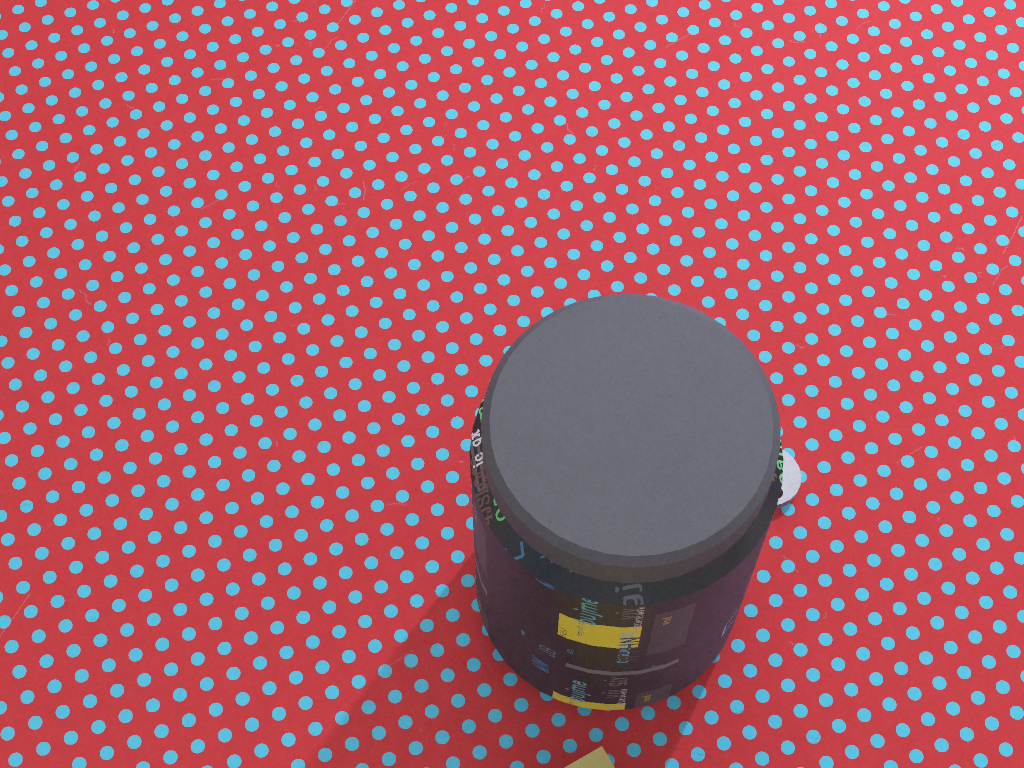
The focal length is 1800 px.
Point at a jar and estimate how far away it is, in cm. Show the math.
Pixel: (621, 497)
Opposite edges: (472, 502), (777, 502)
Apparent size = 777 - 472 = 305 px
Actual size ≈ 7.4 cm
Distance = focal length * actual size / apparent size = 1800 * 7.4 / 305 = 43.7 cm
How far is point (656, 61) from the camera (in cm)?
61.7
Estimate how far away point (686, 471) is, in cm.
42.2
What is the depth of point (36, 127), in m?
0.605
